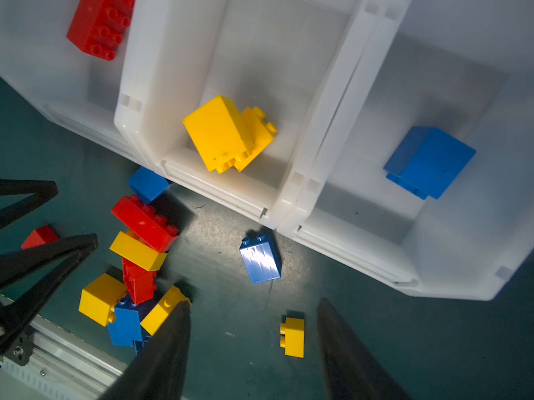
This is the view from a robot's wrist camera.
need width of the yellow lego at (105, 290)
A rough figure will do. Somewhere near 4 cm.
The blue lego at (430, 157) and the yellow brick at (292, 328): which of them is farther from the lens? My answer is the yellow brick.
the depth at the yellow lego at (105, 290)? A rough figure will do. Around 27 cm.
